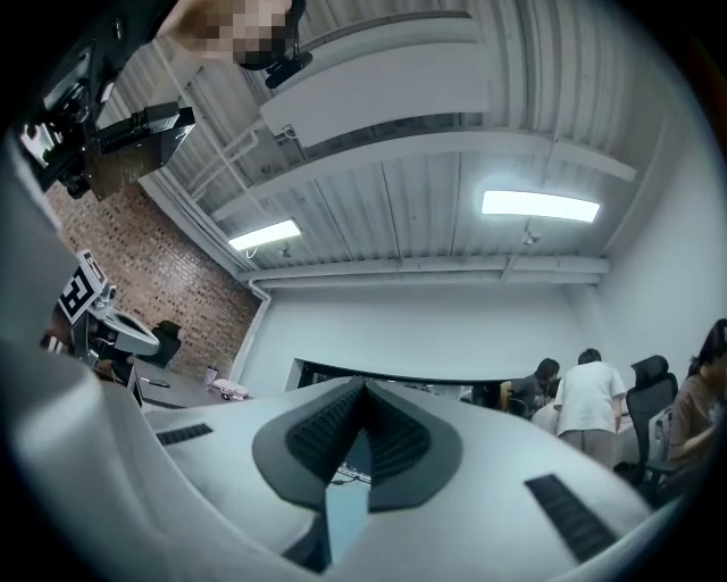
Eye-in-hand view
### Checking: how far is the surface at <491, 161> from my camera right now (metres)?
1.074m

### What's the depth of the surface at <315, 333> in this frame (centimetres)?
239.4cm

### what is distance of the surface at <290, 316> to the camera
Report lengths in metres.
2.644m

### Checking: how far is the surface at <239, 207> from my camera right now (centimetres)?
158.6cm

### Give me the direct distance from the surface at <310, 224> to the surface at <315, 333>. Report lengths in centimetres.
150.6cm

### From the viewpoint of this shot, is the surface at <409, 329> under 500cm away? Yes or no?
yes

